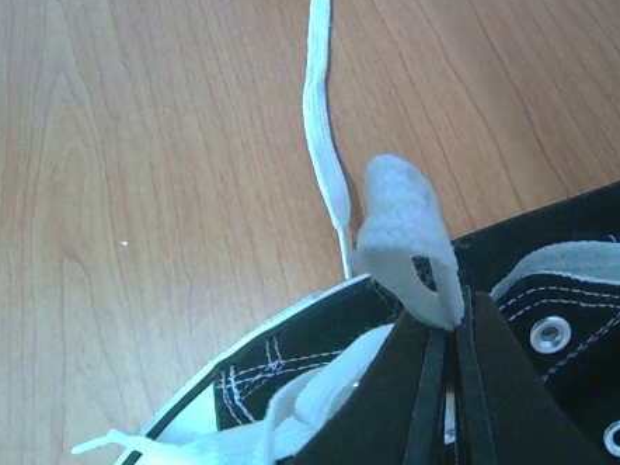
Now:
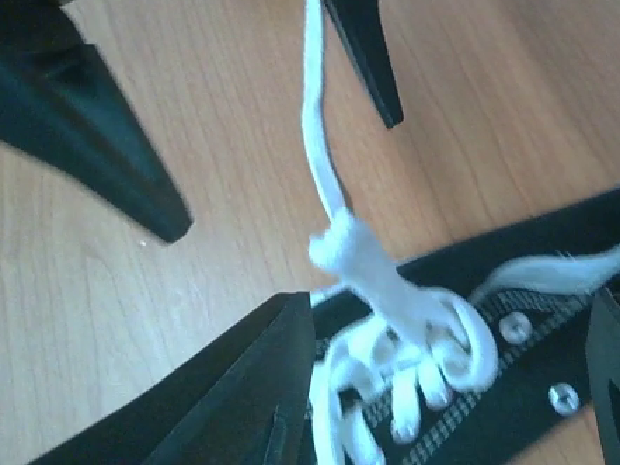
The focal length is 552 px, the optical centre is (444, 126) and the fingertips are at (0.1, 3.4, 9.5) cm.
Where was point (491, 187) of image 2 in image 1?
[522, 168]
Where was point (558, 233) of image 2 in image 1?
[606, 215]
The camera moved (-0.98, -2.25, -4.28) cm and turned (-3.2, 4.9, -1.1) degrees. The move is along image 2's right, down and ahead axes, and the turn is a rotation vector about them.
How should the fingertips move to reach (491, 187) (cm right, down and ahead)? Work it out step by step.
Match in image 1: (522, 168)
Lens distortion: small
With the camera's turn undone = (522, 168) rotated by (3.2, -4.9, 1.1) degrees = (474, 138)
Parallax in y = 138 - 187 = -49 px
Pixels from centre = 138 - 126 = 12 px
Depth = (focal length * move down - pixels from centre * move ahead) / parallax = (552 * (-2.25) - 12 * (-4.28)) / (-49) = (-1242 - (-51.36)) / (-49) = -1190.64 / (-49) = 24.3 cm
Right of the camera = (x - centre x) * depth / focal length = (491 - 444) * 24.3 / 552 = 2.1 cm
Down from the camera = (y - centre y) * depth / focal length = (187 - 126) * 24.3 / 552 = 2.7 cm
From the fingertips = (right, down, depth) - fingertips = (2.1, 2.7, 24.3) - (0.1, 3.4, 9.5) = (2.0, -0.7, 14.8) cm
Would closing now pinch that exact spot? no
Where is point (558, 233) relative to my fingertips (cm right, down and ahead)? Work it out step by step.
Match in image 1: (606, 215)
Lens distortion: small
With the camera's turn undone = (606, 215) rotated by (3.2, -4.9, 1.1) degrees = (553, 185)
Parallax in y = 185 - 233 = -48 px
Pixels from centre = 185 - 126 = 59 px
Depth = (focal length * move down - pixels from centre * move ahead) / parallax = (552 * (-2.25) - 59 * (-4.28)) / (-48) = (-1242 - (-252.52)) / (-48) = -989.48 / (-48) = 20.6 cm
Right of the camera = (x - centre x) * depth / focal length = (558 - 444) * 20.6 / 552 = 4.3 cm
Down from the camera = (y - centre y) * depth / focal length = (233 - 126) * 20.6 / 552 = 4.0 cm
From the fingertips = (right, down, depth) - fingertips = (4.3, 4.0, 20.6) - (0.1, 3.4, 9.5) = (4.2, 0.6, 11.1) cm
Would closing now pinch that exact spot? no
